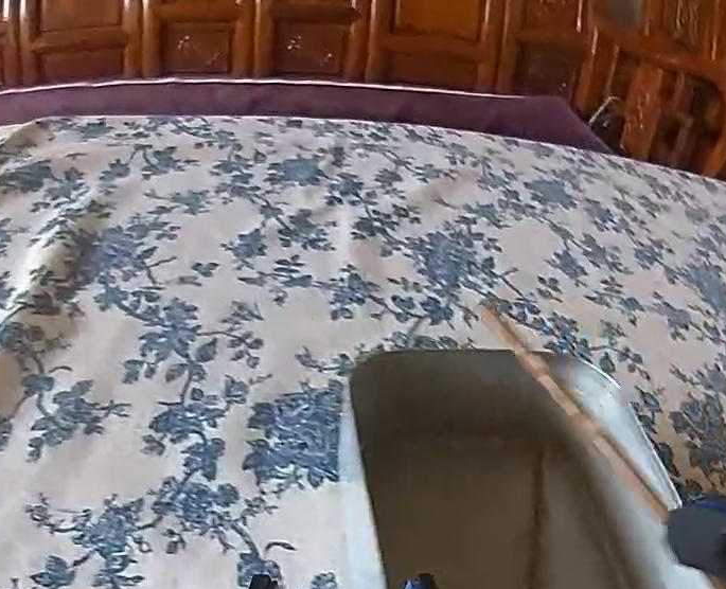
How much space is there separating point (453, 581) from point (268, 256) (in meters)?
0.26

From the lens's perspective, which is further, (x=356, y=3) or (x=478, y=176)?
(x=356, y=3)

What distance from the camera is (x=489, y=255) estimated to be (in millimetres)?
466

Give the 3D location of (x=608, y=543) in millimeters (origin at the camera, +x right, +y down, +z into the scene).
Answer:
(111, 107, 260)

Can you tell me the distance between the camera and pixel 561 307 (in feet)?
1.37

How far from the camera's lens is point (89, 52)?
3.914 feet

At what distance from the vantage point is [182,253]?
42.3cm

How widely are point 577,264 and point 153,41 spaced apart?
1.05m

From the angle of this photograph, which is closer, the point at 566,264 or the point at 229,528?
the point at 229,528

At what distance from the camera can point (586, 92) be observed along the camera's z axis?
4.177 feet

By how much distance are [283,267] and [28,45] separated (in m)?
1.11

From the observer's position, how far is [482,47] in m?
1.27

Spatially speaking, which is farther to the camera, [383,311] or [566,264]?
[566,264]

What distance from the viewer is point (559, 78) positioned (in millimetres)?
1299

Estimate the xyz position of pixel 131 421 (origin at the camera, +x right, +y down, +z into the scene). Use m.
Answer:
(-0.110, 0.057, 0.292)

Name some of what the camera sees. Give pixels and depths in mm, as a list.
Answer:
- blue floral tablecloth (92, 370): 319 mm
- chopstick (569, 407): 284 mm

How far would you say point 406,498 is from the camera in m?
0.27
